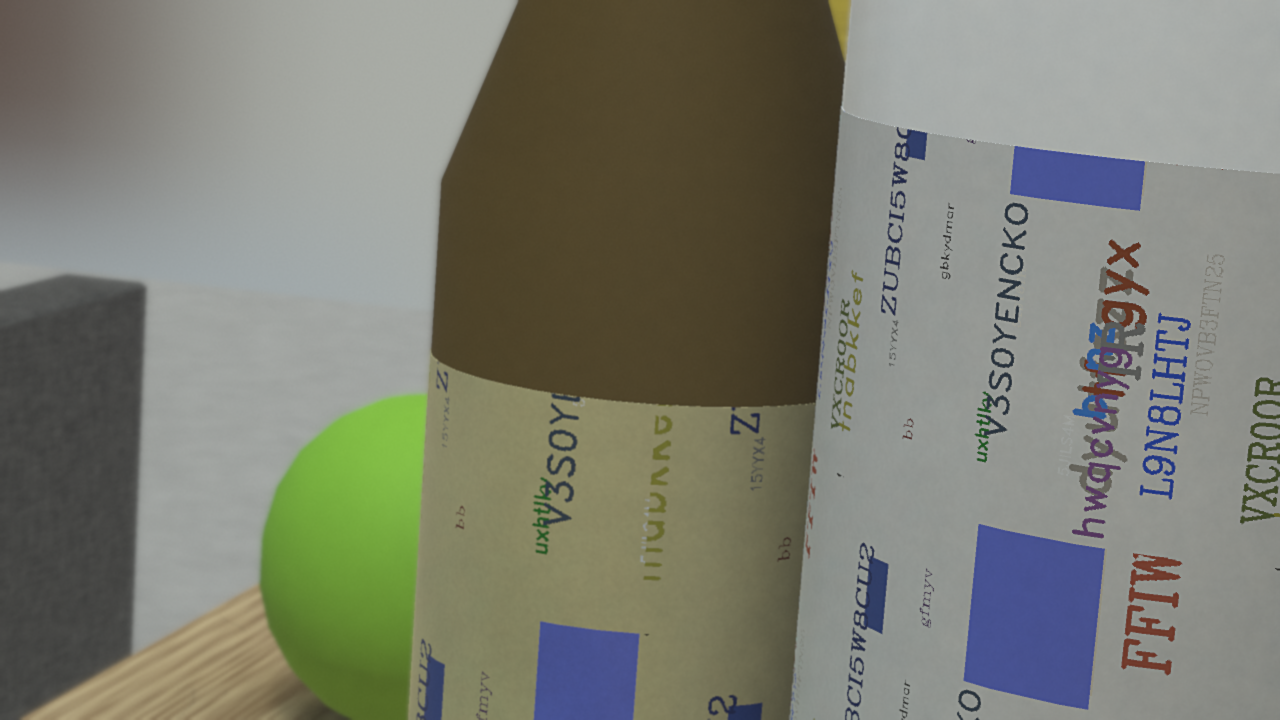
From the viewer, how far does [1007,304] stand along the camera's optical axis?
10.86 inches

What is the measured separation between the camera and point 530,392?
33.9 cm

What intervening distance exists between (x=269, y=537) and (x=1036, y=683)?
0.296 meters

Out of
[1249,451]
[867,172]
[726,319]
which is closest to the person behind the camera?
[1249,451]

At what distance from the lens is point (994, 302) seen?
0.908ft

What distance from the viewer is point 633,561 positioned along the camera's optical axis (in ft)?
1.110

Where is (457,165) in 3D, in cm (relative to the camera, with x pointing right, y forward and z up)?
(-2.4, 35.0, 2.5)

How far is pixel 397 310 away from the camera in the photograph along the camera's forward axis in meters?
5.268

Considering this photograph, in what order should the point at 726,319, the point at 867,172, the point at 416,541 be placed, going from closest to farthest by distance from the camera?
1. the point at 867,172
2. the point at 726,319
3. the point at 416,541

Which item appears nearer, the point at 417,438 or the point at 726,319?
the point at 726,319

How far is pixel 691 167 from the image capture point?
33.2 cm

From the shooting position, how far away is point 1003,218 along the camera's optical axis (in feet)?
0.903

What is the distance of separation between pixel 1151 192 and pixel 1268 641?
4.7cm

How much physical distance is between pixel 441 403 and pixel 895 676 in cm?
8.7

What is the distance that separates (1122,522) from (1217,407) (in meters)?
0.015

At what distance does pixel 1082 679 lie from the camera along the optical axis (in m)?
0.276

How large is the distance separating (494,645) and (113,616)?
198.0cm

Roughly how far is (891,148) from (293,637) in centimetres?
28.4

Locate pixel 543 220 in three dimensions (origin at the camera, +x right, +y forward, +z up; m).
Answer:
(-0.012, 0.335, 0.017)

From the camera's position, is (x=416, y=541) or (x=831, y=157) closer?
(x=831, y=157)

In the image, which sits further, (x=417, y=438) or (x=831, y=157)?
(x=417, y=438)

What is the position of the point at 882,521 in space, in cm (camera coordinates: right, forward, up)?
(2.6, 29.1, -1.8)

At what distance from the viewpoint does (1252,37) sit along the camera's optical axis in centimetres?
26.2
